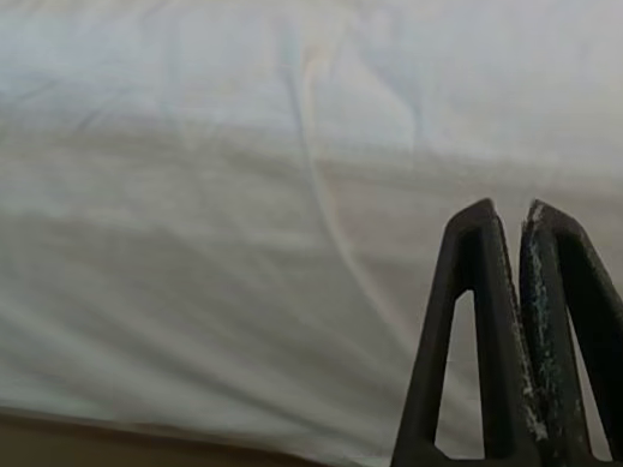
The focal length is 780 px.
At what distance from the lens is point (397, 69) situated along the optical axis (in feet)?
1.473

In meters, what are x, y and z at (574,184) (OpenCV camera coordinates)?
(0.134, -0.026, 0.383)

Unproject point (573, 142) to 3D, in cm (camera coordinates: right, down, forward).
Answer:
(13.5, -4.8, 38.8)

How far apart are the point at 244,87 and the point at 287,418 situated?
21.6 cm

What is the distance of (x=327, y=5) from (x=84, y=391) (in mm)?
310

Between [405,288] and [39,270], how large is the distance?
23.8cm

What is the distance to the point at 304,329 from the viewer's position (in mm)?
473

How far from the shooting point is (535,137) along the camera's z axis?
39.5 centimetres

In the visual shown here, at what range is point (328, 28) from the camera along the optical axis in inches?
19.29

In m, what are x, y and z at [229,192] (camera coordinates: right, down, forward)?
(-0.044, -0.023, 0.455)

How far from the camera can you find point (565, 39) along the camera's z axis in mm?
445

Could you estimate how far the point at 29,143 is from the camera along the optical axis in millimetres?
495

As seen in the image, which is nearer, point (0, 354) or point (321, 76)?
point (321, 76)

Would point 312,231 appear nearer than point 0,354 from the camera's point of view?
Yes

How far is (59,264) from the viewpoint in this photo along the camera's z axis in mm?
518

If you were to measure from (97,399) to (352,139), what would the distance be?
27.6 centimetres

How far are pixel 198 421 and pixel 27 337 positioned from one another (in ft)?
0.410

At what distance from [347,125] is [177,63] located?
0.114m

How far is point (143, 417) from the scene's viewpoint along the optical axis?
566 mm

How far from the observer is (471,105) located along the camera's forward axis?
0.418 m
